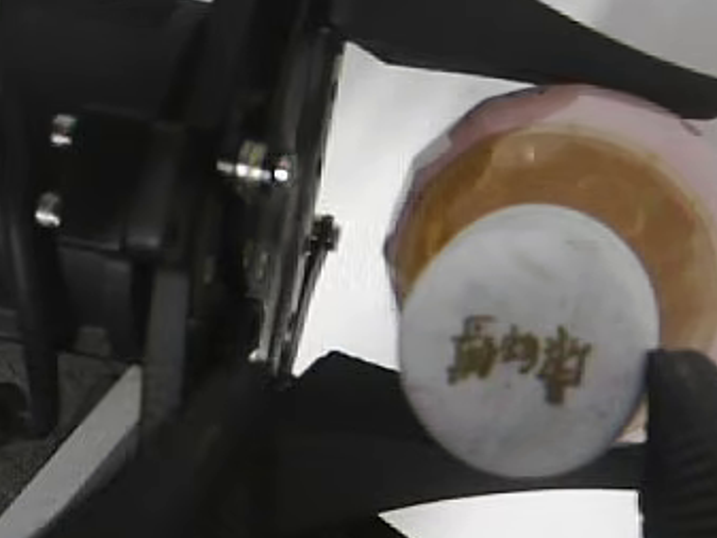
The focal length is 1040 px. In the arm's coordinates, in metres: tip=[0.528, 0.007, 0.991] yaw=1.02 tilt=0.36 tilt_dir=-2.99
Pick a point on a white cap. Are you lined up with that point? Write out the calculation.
White cap: at (530, 324)
Where the gripper would land: (461, 434)
Error right in the image ≈ 0.008 m
Error up in the image ≈ 0.013 m
Image right, in the arm's axes = (cos(yaw), sin(yaw)) = (cos(1.02), sin(1.02)) = (0.523, 0.852)
Image up, in the arm's axes = (-sin(yaw), cos(yaw)) = (-0.852, 0.523)
Move = error right · image right + error up · image up = 0.008 · (0.523, 0.852) + 0.013 · (-0.852, 0.523) = (-0.007, 0.014) m
New position = tip + move = (0.528, 0.007) + (-0.007, 0.014) = (0.521, 0.021) m
Distance to move = √((-0.007)² + 0.014²) = 0.016 m
Lined up (within 0.02 m)? 0.016 < 0.02, so yes
